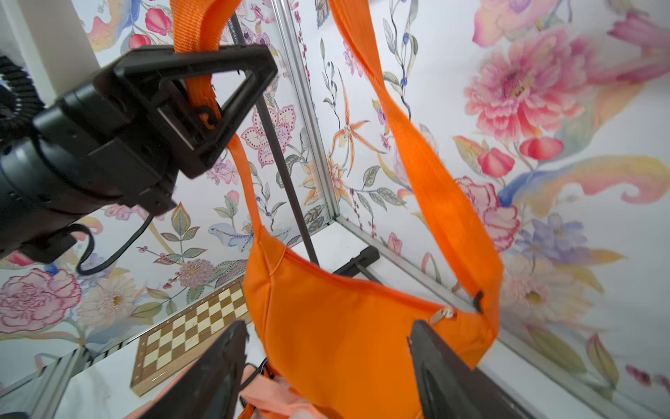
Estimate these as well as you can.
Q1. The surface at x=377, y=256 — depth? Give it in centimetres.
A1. about 56.1 cm

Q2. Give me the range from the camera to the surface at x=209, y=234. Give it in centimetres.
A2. about 65.5 cm

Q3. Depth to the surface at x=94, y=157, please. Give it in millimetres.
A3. about 111 mm

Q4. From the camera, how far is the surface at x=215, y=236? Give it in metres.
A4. about 0.663 m

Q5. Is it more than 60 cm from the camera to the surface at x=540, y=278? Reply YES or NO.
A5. NO

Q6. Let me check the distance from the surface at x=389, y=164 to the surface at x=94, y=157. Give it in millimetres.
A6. about 457 mm

